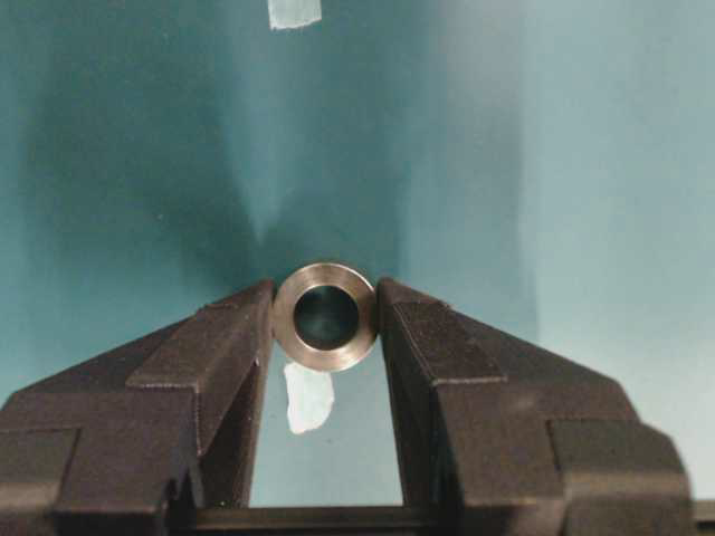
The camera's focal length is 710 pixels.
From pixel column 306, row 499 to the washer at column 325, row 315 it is 46 mm.
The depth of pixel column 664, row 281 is 166 mm.
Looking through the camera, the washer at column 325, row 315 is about 168 mm away.
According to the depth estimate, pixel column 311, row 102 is 160 mm from the camera.
